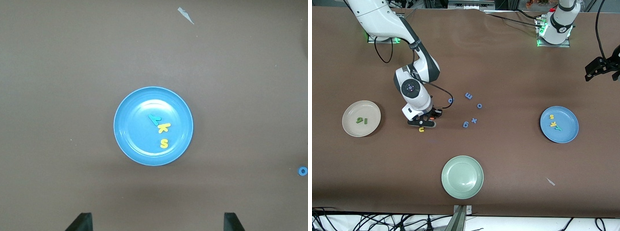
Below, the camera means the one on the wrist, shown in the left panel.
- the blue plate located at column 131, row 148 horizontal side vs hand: Left.
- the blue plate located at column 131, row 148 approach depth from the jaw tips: 403 mm.
